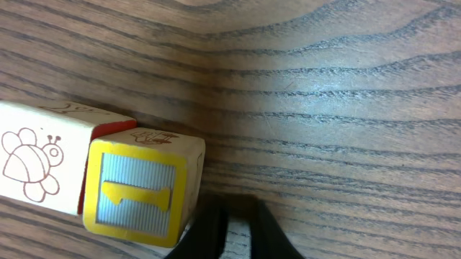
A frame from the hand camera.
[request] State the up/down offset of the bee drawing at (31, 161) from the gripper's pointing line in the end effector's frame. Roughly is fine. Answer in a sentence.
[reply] It's 33 millimetres up.
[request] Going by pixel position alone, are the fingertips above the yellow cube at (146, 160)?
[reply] No.
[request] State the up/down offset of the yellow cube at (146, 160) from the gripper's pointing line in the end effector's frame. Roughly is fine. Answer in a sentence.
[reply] It's 34 millimetres up.
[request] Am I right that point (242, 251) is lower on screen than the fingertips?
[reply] Yes.
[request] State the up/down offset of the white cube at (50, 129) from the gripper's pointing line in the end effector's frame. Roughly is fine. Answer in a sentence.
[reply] It's 43 millimetres up.
